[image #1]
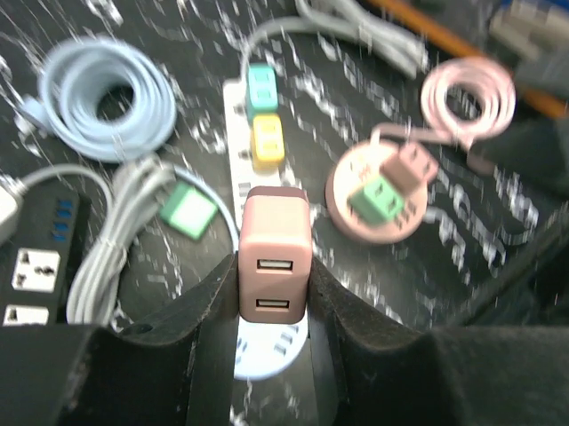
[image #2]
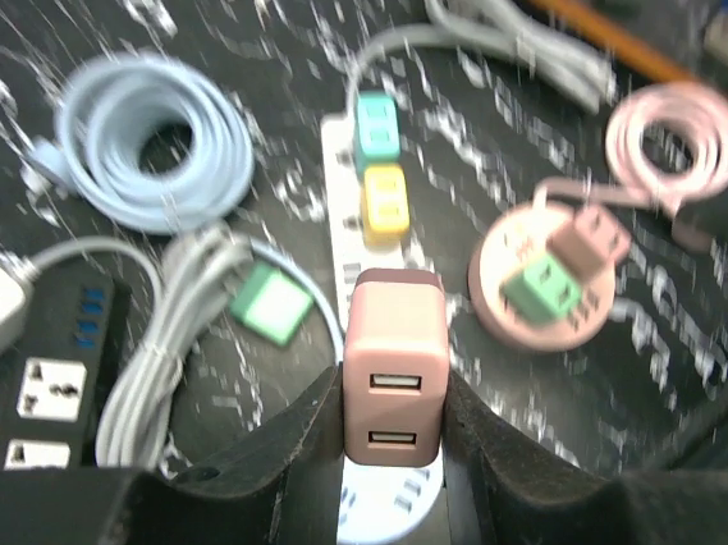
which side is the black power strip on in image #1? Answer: left
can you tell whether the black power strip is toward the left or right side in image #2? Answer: left
